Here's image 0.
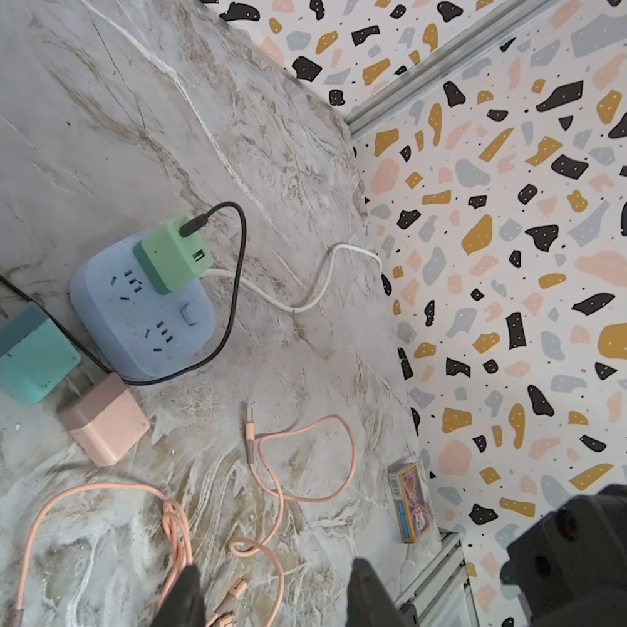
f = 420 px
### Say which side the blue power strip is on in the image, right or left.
Left

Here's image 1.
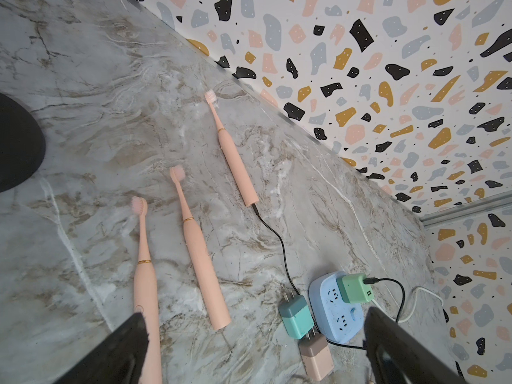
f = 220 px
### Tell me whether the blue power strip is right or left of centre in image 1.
Right

